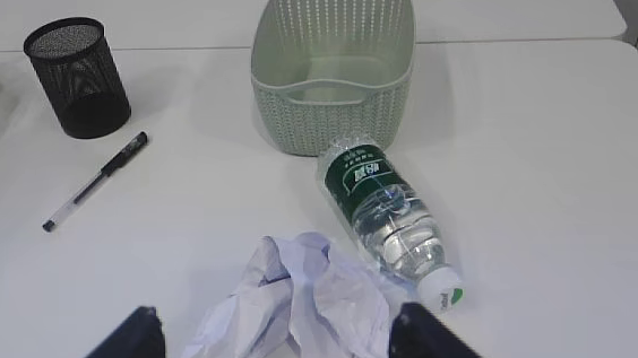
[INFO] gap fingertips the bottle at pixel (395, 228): 317 mm
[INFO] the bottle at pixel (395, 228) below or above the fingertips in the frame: above
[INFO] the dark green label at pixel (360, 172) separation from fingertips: 346 mm
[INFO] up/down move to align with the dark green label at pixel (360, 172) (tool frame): down 91 mm
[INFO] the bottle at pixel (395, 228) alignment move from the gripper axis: right 98 mm, down 119 mm
